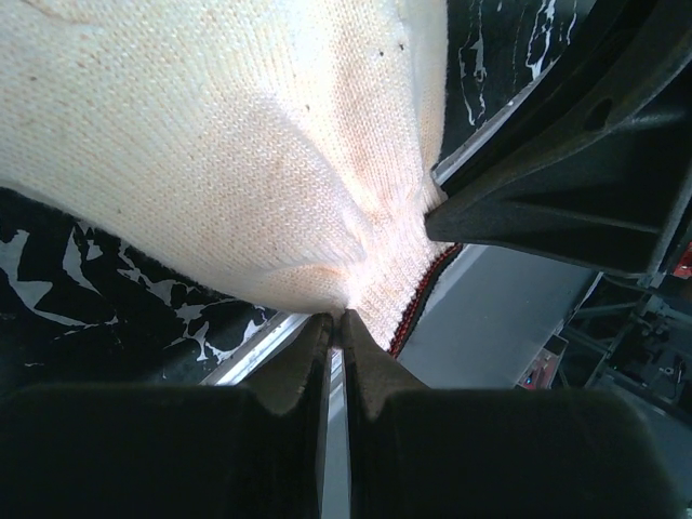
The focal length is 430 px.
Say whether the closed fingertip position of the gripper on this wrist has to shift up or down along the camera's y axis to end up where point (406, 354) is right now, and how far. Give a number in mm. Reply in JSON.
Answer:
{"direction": "down", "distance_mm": 38}

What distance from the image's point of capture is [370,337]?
0.110 m

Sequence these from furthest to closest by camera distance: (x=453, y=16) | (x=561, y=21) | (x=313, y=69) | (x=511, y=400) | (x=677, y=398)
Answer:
(x=677, y=398)
(x=561, y=21)
(x=453, y=16)
(x=313, y=69)
(x=511, y=400)

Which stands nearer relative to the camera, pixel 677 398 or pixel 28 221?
pixel 28 221

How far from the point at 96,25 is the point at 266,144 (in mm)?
43

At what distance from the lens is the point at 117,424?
1.27 inches

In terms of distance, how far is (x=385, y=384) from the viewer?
0.264ft

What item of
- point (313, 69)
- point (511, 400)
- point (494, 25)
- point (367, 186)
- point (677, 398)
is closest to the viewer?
point (511, 400)

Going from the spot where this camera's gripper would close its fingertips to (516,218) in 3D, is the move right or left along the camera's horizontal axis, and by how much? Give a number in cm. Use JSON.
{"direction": "right", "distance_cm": 6.7}

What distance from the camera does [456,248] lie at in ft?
0.628

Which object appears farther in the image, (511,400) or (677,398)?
(677,398)

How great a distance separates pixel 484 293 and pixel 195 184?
0.280 metres

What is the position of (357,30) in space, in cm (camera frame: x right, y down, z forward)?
(0.5, -6.1, 11.1)

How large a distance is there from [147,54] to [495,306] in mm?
347

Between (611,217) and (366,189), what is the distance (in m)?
0.079

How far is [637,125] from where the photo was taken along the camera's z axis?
4.41 inches

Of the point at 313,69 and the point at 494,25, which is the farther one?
the point at 494,25

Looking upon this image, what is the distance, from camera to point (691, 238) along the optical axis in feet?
0.414

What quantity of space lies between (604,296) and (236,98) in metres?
4.072

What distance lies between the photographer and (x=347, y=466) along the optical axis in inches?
10.88

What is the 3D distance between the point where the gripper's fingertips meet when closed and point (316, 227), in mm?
39

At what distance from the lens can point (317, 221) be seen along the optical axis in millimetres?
124

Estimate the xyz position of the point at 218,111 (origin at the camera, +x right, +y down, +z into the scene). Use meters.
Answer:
(-0.027, -0.035, 0.097)

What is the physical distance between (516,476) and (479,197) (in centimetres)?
13.4

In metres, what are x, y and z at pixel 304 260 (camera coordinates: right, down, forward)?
(-0.010, -0.001, 0.127)

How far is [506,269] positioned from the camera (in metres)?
0.347

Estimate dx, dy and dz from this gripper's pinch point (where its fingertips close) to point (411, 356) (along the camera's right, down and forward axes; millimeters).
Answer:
(49, 42, 126)
